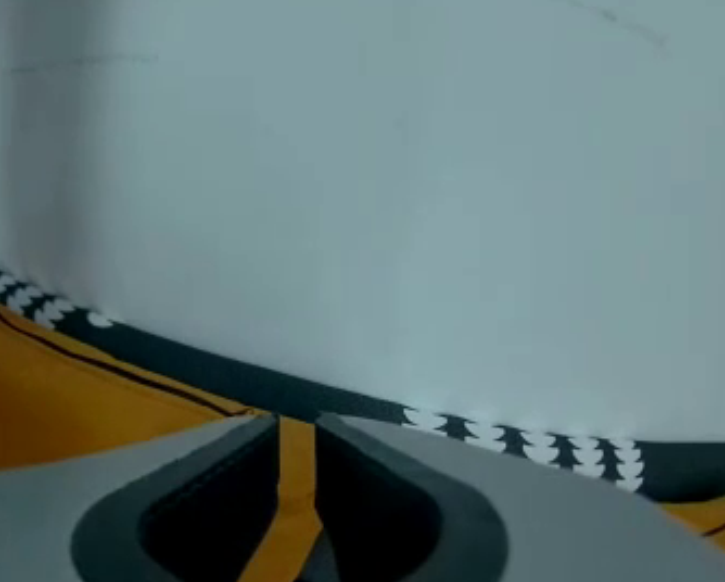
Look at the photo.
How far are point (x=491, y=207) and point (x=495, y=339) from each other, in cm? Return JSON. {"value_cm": 11.7}
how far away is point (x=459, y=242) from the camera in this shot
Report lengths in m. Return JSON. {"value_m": 0.238}
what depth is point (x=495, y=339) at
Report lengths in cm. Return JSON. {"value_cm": 28.0}
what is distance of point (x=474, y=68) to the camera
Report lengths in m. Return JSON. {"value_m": 0.175}
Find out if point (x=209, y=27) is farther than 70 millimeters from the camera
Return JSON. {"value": true}
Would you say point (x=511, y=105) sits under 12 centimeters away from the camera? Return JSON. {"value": false}
